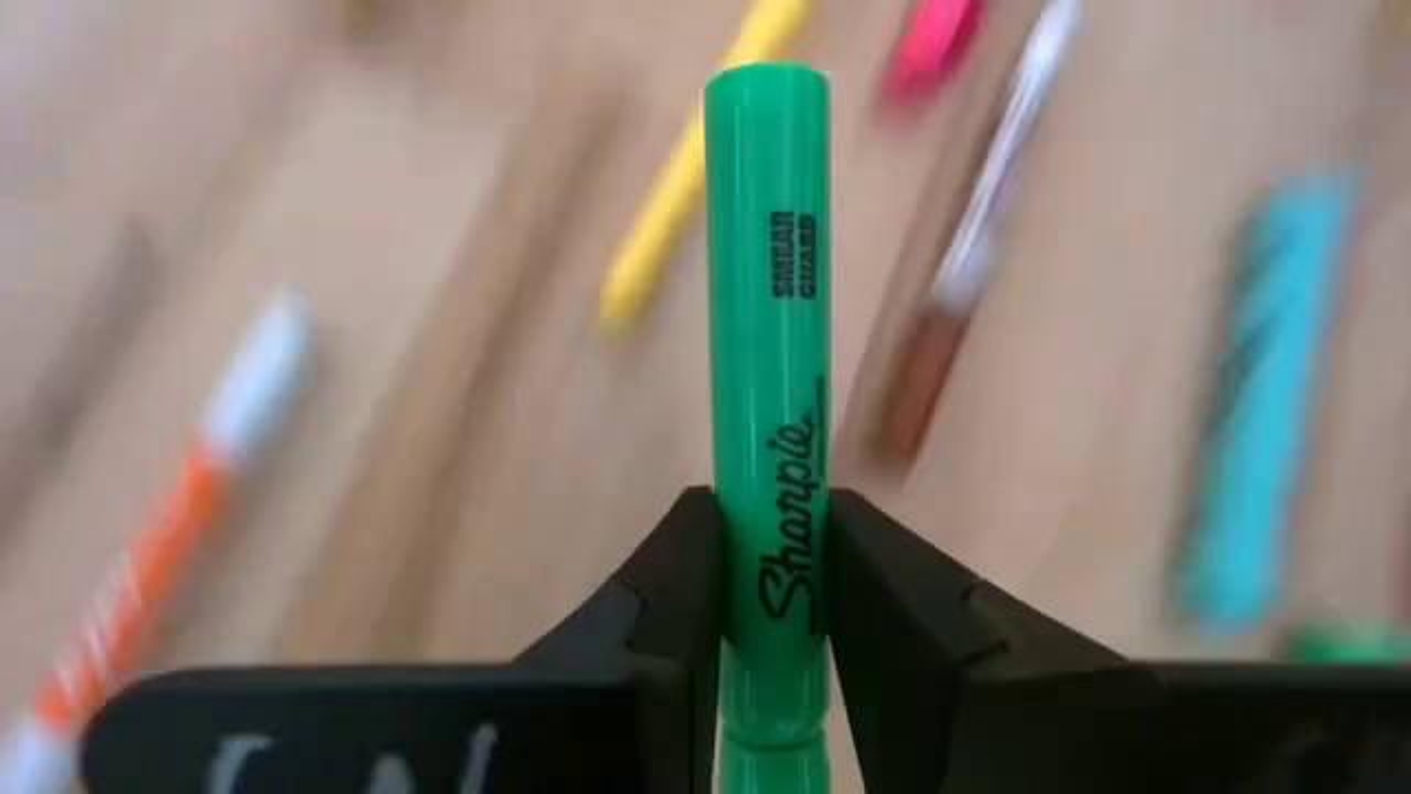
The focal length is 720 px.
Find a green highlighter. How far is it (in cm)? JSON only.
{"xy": [766, 98], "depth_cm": 9.3}
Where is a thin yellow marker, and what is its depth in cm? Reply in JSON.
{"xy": [640, 243], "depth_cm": 16.2}
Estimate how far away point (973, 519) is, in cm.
17.7
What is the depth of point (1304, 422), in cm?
20.8
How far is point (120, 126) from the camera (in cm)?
14.4
